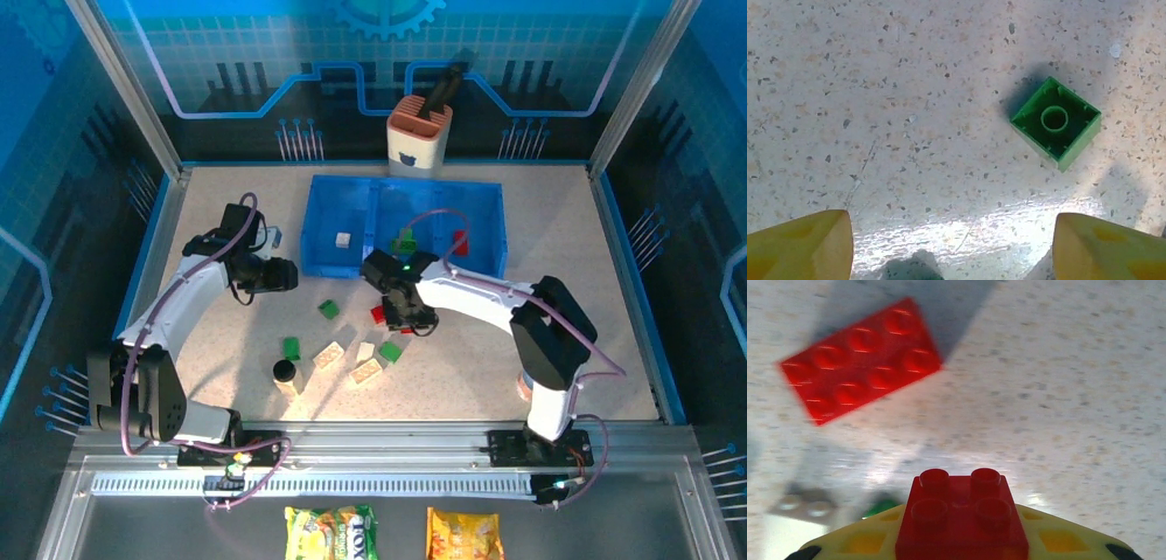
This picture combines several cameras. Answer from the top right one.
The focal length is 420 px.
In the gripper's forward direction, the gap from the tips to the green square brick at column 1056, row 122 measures 11.0 centimetres.
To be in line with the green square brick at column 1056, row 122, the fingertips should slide 5.2 centimetres right.
